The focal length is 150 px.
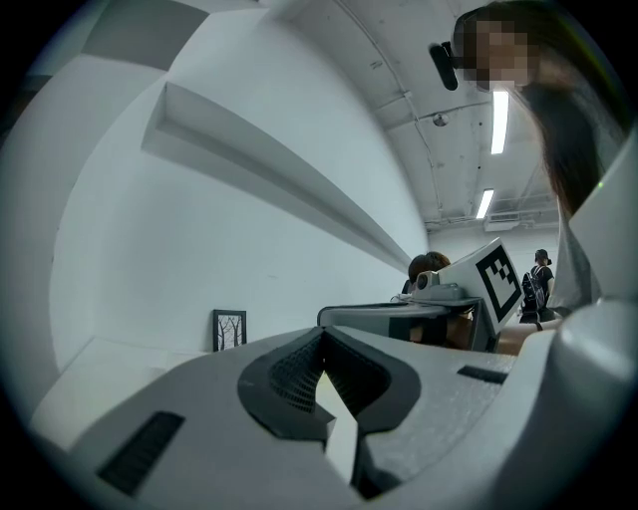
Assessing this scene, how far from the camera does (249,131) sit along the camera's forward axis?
15.48 inches

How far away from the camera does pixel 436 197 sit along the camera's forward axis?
2.668 m

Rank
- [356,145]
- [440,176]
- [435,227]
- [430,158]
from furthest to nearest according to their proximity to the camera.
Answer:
[435,227]
[440,176]
[430,158]
[356,145]

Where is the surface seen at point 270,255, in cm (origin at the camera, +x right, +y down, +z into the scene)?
(-19.9, 0.4, 58.5)

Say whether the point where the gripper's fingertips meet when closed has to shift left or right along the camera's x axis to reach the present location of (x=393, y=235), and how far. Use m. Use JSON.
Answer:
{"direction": "right", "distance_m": 0.639}

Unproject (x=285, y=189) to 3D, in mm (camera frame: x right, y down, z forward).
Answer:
(-161, -299, 653)

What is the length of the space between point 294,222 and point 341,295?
1.724ft

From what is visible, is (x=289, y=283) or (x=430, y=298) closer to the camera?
(x=430, y=298)

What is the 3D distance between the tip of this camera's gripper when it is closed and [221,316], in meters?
0.470

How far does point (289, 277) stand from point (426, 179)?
3067 mm

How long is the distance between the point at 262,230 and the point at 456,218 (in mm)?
4582

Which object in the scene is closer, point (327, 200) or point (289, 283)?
point (289, 283)

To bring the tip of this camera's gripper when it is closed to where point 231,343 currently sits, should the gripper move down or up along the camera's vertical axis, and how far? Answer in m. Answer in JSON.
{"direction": "down", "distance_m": 0.235}

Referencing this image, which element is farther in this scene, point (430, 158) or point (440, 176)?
point (440, 176)

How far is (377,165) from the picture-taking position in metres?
1.144

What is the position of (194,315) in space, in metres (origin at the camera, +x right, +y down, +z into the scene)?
(-0.387, 0.188, 0.366)

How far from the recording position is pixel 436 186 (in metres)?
2.379

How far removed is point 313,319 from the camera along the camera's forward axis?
726 mm

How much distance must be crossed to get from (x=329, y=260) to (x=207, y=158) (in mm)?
734

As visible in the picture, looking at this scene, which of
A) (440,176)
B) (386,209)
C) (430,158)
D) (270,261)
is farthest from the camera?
(440,176)

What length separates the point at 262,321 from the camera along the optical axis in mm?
532

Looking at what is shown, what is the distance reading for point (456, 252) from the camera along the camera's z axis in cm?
310.7

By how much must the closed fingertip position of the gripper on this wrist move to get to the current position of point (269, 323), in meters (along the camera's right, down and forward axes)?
(-0.210, 0.221, 0.441)

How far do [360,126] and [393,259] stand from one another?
145.5cm

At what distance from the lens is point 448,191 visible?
245.3 centimetres

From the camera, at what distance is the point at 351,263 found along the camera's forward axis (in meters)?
1.017

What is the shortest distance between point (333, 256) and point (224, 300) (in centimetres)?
60.6
